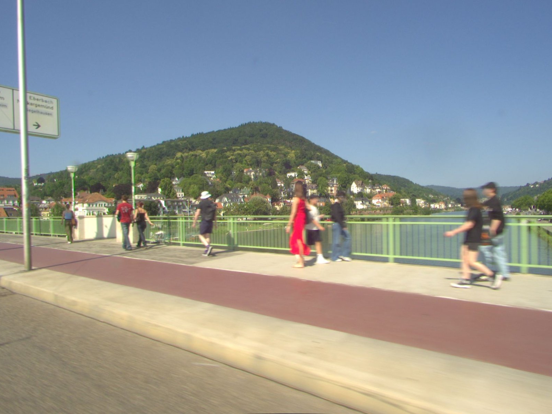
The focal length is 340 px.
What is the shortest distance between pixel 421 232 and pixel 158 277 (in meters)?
5.60

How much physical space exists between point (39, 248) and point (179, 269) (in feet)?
27.5

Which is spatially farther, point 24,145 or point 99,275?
point 24,145

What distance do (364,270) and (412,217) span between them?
1.60 m

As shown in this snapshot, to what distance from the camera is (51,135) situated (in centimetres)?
1366

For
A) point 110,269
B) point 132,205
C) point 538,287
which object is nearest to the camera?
point 538,287

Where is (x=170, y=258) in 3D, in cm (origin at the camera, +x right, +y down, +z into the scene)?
(-288, 136, 936)

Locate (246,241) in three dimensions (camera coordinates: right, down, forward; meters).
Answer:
(-0.90, 1.02, 10.39)

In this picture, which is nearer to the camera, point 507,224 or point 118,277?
point 507,224

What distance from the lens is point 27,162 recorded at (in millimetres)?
8336

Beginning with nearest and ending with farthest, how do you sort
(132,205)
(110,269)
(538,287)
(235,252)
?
(538,287) < (110,269) < (235,252) < (132,205)

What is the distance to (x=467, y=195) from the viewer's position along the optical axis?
5.21 meters

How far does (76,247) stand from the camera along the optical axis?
1271 centimetres

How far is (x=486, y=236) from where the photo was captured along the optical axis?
514 cm

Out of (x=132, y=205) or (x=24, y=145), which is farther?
(x=132, y=205)

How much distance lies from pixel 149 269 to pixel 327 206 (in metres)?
4.36

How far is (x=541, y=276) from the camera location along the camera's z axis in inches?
237

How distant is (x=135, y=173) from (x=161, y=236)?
2.95 meters

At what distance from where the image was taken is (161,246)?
1217 cm

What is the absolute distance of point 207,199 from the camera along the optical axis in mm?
9638

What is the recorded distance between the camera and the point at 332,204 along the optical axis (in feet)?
26.4

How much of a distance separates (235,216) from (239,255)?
4.60 feet

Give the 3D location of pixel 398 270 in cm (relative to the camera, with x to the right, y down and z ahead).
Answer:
(254, 127, 693)
